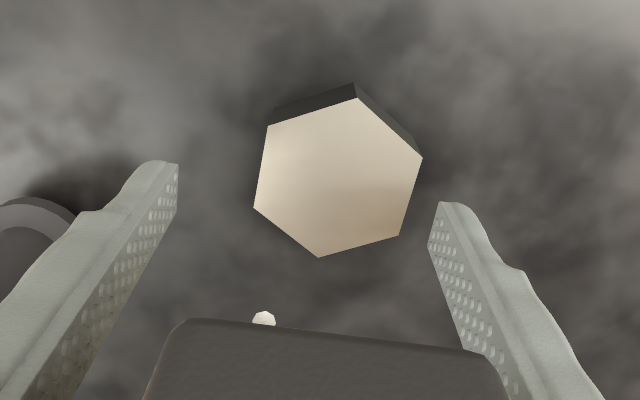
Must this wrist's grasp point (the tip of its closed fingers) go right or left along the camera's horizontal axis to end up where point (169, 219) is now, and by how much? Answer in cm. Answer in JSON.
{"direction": "left", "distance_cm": 4.1}

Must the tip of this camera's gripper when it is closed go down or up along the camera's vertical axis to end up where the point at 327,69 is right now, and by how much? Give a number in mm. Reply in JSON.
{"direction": "up", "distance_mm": 48}

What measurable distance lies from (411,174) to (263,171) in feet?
0.163

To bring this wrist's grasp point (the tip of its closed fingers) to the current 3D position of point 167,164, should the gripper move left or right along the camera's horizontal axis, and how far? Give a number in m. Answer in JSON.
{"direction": "left", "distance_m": 0.042}

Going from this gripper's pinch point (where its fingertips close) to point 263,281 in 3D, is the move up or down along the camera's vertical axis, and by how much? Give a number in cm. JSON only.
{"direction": "down", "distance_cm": 3.2}

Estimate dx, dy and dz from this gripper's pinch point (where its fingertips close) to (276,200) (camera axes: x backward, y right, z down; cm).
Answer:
(-1.5, -1.1, -0.2)

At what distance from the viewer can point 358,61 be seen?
185 mm

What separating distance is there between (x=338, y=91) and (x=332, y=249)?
56mm

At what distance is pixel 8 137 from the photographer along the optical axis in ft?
0.647

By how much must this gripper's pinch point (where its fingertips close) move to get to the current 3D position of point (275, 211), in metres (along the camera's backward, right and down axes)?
(-0.016, -0.011, 0.002)

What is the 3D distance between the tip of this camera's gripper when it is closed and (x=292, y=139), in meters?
0.023

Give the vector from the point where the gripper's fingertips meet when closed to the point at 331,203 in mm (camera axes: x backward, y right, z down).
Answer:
(-15, 8, -1)

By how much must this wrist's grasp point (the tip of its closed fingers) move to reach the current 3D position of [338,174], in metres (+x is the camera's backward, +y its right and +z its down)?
(-0.010, 0.010, -0.010)

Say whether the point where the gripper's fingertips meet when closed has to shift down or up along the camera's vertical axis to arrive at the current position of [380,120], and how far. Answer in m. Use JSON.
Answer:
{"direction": "up", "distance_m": 0.027}

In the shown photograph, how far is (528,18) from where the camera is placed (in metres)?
0.179

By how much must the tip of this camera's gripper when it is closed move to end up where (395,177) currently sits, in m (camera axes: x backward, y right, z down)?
(-0.011, 0.030, -0.009)

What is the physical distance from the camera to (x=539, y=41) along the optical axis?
182 millimetres

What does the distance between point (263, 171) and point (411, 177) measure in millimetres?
50

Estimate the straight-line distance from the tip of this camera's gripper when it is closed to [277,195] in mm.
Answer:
18

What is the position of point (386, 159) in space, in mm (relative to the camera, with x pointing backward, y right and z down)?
(-177, 22, -13)
